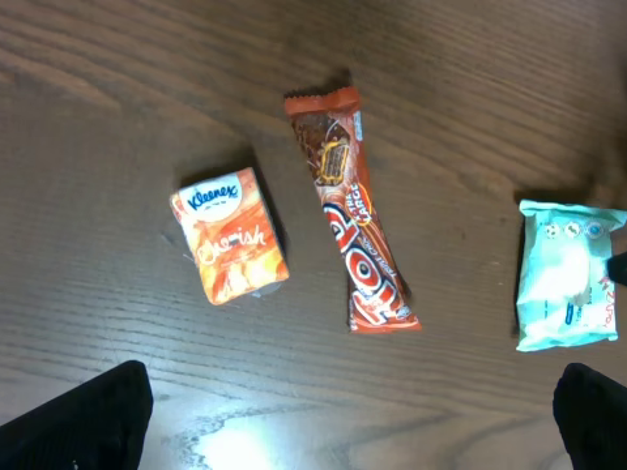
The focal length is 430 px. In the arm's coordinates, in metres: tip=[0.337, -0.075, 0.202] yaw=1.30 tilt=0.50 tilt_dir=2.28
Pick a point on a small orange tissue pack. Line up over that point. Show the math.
Small orange tissue pack: at (220, 208)
Spot straight below the gripper: (266, 277)
Gap right in the picture: about -0.027 m
Gap up in the picture: about 0.042 m
Picture right, in the arm's axes = (cos(yaw), sin(yaw)) = (cos(1.30), sin(1.30)) = (0.267, 0.964)
Picture up, in the arm's axes = (-sin(yaw), cos(yaw)) = (-0.964, 0.267)
Move = gap right * picture right + gap up * picture up = -0.027 * (0.267, 0.964) + 0.042 * (-0.964, 0.267) = (-0.048, -0.015) m
Goal = tip + move = (0.337, -0.075) + (-0.048, -0.015) = (0.289, -0.090) m
Length of the move = sqrt((-0.048)^2 + (-0.015)^2) = 0.050 m
Lined up already (within 0.02 m)? 0.050 >= 0.02, so no
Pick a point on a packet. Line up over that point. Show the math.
Packet: at (567, 289)
Spot straight below the gripper: (266, 277)
Gap right in the picture: about 0.233 m
Gap up in the picture: about -0.016 m
Picture right, in the arm's axes = (cos(yaw), sin(yaw)) = (cos(1.30), sin(1.30)) = (0.267, 0.964)
Picture up, in the arm's axes = (-sin(yaw), cos(yaw)) = (-0.964, 0.267)
Move = gap right * picture right + gap up * picture up = 0.233 * (0.267, 0.964) + (-0.016) * (-0.964, 0.267) = (0.078, 0.220) m
Goal = tip + move = (0.337, -0.075) + (0.078, 0.220) = (0.415, 0.145) m
Length of the move = sqrt(0.078^2 + 0.220^2) = 0.233 m
Lined up already (within 0.02 m)? 0.233 >= 0.02, so no
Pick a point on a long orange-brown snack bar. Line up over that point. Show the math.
Long orange-brown snack bar: at (324, 115)
Spot straight below the gripper: (266, 277)
Gap right in the picture: about 0.038 m
Gap up in the picture: about 0.104 m
Picture right, in the arm's axes = (cos(yaw), sin(yaw)) = (cos(1.30), sin(1.30)) = (0.267, 0.964)
Picture up, in the arm's axes = (-sin(yaw), cos(yaw)) = (-0.964, 0.267)
Move = gap right * picture right + gap up * picture up = 0.038 * (0.267, 0.964) + 0.104 * (-0.964, 0.267) = (-0.090, 0.064) m
Goal = tip + move = (0.337, -0.075) + (-0.090, 0.064) = (0.247, -0.011) m
Length of the move = sqrt((-0.090)^2 + 0.064^2) = 0.110 m
Lined up already (within 0.02 m)? 0.110 >= 0.02, so no
